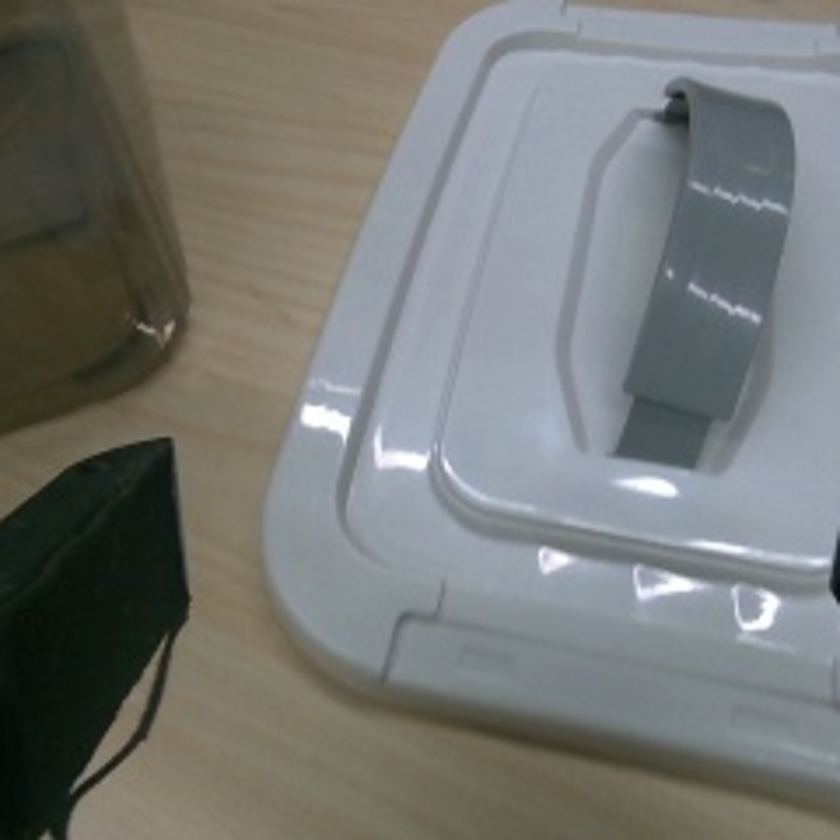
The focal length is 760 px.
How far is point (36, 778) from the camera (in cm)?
6.3
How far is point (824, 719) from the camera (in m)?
0.14
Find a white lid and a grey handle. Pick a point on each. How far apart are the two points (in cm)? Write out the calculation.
White lid: pixel (649, 369), depth ≈ 16.7 cm
Grey handle: pixel (708, 264), depth ≈ 16.3 cm
Offset in the image plane ≈ 2.5 cm
Depth offset = 16.7 - 16.3 = 0.4 cm
Straight-line distance = sqrt(offset in the image plane^2 + depth offset^2) = sqrt(2.5^2 + 0.4^2) = 2.5 cm
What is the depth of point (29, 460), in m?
0.20
